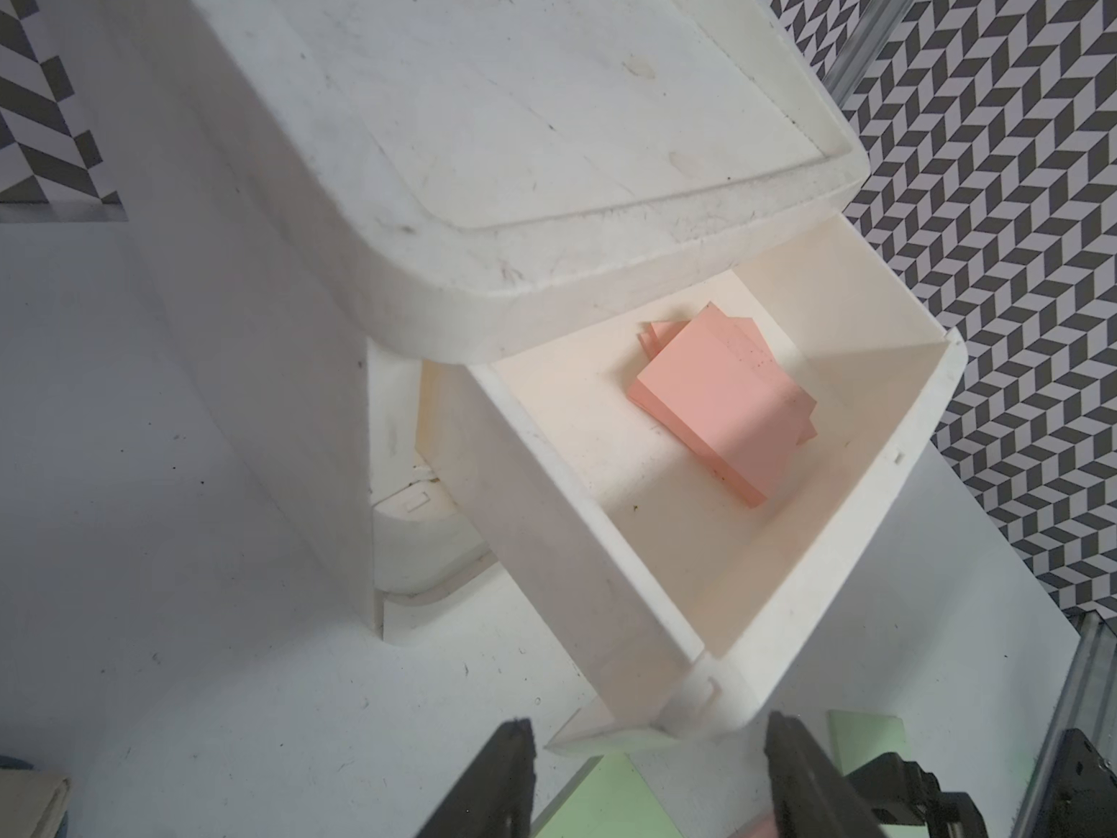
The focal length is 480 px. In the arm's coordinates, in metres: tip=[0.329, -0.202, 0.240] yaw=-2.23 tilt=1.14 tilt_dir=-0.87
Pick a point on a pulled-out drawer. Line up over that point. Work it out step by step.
Pulled-out drawer: at (572, 576)
Going straight down, the gripper lands at: (464, 792)
Offset right in the image ≈ -0.009 m, ignoring height (the point only appears right of the landing spot because of the viewpoint)
Offset up in the image ≈ 0.035 m
Image right, in the arm's axes = (cos(yaw), sin(yaw)) = (cos(-2.23), sin(-2.23)) = (-0.612, -0.790)
Image up, in the arm's axes = (-sin(yaw), cos(yaw)) = (0.790, -0.612)
Move = offset right · image right + offset up · image up = -0.009 · (-0.612, -0.790) + 0.035 · (0.790, -0.612) = (0.033, -0.014) m
Goal = tip + move = (0.329, -0.202) + (0.033, -0.014) = (0.362, -0.216) m
Distance to move = √(0.033² + (-0.014)²) = 0.036 m
Lined up to begin with (within 0.02 m)? 0.036 ≥ 0.02, so no
